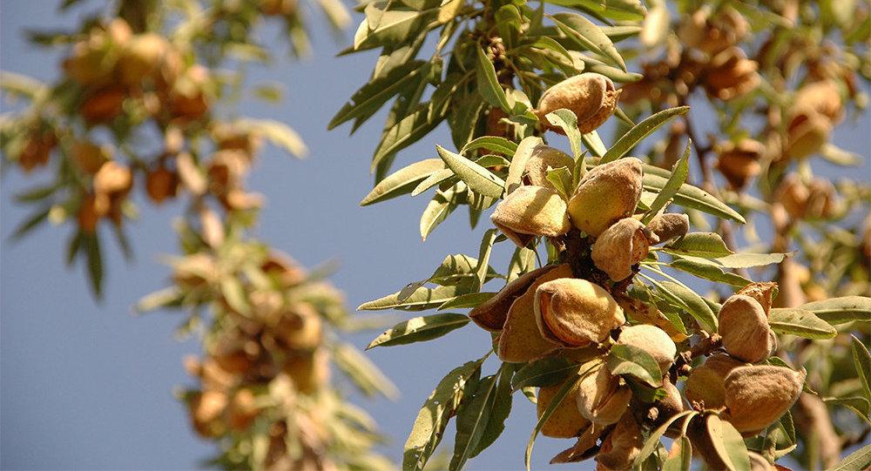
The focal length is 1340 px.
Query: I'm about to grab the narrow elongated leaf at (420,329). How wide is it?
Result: ~0.010 metres
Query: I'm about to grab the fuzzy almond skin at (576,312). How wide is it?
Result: ~0.024 metres
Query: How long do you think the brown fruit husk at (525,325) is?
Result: ~0.039 metres
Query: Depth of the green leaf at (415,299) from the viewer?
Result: ~0.535 metres
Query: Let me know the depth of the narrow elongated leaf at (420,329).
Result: ~0.558 metres
